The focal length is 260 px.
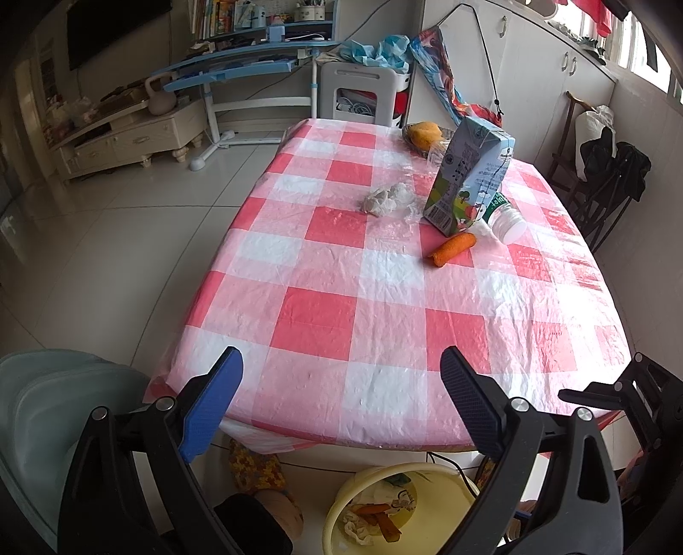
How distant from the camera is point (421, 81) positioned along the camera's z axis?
34.83 inches

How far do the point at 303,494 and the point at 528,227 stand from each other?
0.618m

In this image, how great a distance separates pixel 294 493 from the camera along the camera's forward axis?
1.306 ft

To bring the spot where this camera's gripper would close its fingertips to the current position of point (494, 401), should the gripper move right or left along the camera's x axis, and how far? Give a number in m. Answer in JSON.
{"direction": "right", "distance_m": 0.050}

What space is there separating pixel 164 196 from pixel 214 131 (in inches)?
19.13

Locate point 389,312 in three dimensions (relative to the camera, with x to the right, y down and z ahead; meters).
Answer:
(0.038, 0.027, 0.199)

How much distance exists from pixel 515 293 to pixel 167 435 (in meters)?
0.277

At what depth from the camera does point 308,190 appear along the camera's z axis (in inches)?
11.43

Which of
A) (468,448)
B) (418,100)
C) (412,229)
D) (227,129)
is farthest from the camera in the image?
(227,129)

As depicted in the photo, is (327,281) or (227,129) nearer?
(327,281)

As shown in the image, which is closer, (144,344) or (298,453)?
(298,453)

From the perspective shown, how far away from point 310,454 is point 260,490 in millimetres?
148

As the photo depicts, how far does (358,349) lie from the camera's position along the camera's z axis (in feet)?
0.585

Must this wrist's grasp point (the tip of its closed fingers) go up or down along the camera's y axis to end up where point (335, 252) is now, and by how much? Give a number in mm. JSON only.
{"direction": "up", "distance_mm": 57}

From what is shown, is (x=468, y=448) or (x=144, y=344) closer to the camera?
(x=468, y=448)

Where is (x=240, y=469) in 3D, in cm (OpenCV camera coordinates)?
(-19.0, 36.4, 37.4)

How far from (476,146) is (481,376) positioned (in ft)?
0.627

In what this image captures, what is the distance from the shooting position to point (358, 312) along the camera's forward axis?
197 millimetres

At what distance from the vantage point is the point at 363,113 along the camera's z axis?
1.027m

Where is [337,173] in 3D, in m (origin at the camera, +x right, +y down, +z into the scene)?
(-0.003, -0.133, 0.318)

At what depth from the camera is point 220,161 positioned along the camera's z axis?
1.153 metres

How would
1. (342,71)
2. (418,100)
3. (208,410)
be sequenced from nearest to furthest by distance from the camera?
(208,410) → (342,71) → (418,100)

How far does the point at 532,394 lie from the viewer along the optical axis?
6.03 inches

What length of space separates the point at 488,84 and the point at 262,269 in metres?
1.283

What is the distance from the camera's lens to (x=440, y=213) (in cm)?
25.6

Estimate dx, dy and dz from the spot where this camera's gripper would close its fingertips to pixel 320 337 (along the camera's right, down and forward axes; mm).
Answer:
(-14, 8, 51)

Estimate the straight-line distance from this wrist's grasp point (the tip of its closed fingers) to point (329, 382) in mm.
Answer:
46
